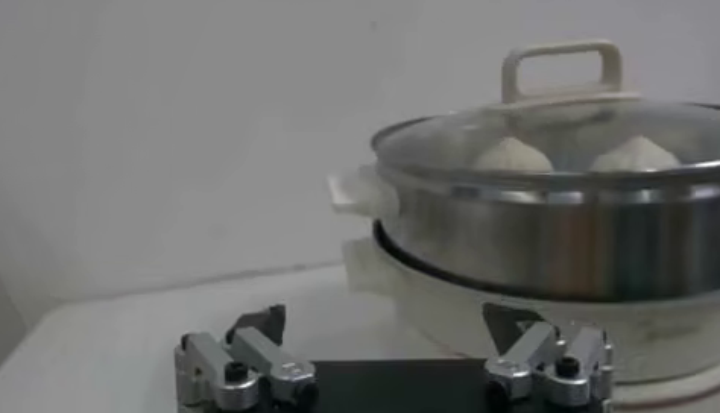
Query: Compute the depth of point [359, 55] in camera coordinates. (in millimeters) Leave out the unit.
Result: 642
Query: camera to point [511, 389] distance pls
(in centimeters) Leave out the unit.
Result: 14.9
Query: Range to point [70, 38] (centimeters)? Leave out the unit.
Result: 58.7
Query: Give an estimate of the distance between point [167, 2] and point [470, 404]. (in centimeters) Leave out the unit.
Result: 59.7
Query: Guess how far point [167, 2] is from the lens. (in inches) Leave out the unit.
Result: 23.3
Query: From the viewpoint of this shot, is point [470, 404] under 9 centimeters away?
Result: no
